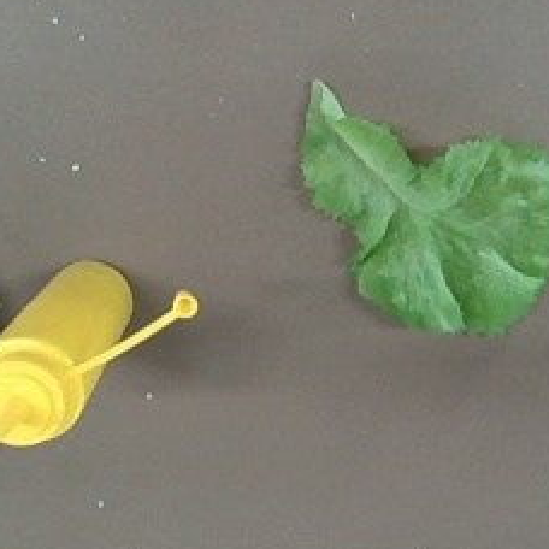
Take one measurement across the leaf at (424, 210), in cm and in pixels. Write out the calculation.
Real size ~ 9.0 cm
Edge pixels: (394, 314), (441, 154)
Apparent size = sqrt((441 - 394)**2 + (314 - 154)**2) = 167 px
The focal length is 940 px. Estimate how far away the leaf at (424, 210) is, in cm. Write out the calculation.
Depth = focal length * real size / apparent size = 940 * 9.0 / 167 = 50.7 cm
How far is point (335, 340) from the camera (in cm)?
53.6
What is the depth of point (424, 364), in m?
0.541
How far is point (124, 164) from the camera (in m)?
0.505
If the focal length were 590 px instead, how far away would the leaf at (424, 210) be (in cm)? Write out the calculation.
Depth = focal length * real size / apparent size = 590 * 9.0 / 167 = 31.8 cm
